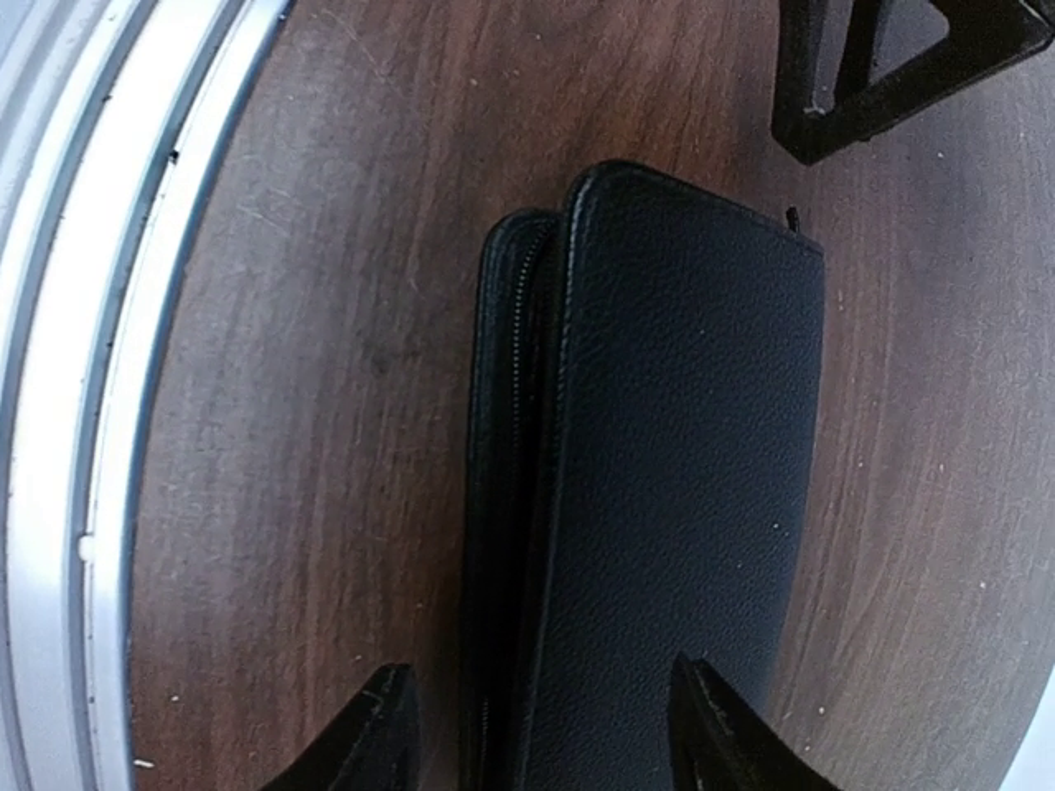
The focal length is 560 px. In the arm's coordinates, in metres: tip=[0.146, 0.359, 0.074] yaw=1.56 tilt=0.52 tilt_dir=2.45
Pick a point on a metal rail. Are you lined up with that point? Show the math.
Metal rail: pixel (83, 381)
Where the gripper would land: (474, 592)
Offset right in the picture ≈ -0.107 m
Offset up in the picture ≈ 0.059 m
Picture right, in the arm's axes = (cos(yaw), sin(yaw)) = (cos(1.56), sin(1.56)) = (0.011, 1.000)
Picture up, in the arm's axes = (-sin(yaw), cos(yaw)) = (-1.000, 0.011)
Move = offset right × picture right + offset up × picture up = -0.107 × (0.011, 1.000) + 0.059 × (-1.000, 0.011) = (-0.060, -0.106) m
Goal = tip + move = (0.146, 0.359) + (-0.060, -0.106) = (0.086, 0.253) m
Distance to move = √((-0.060)² + (-0.106)²) = 0.122 m
Lined up (within 0.02 m)? 0.122 ≥ 0.02, so no
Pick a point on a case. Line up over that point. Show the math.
Case: pixel (660, 495)
Where the gripper would land: (474, 592)
Offset right in the picture ≈ 0.038 m
Offset up in the picture ≈ 0.029 m
Picture right, in the arm's axes = (cos(yaw), sin(yaw)) = (cos(1.56), sin(1.56)) = (0.011, 1.000)
Picture up, in the arm's axes = (-sin(yaw), cos(yaw)) = (-1.000, 0.011)
Move = offset right × picture right + offset up × picture up = 0.038 × (0.011, 1.000) + 0.029 × (-1.000, 0.011) = (-0.029, 0.038) m
Goal = tip + move = (0.146, 0.359) + (-0.029, 0.038) = (0.117, 0.397) m
Distance to move = √((-0.029)² + 0.038²) = 0.048 m
Lined up before the move (within 0.02 m)? 0.048 ≥ 0.02, so no
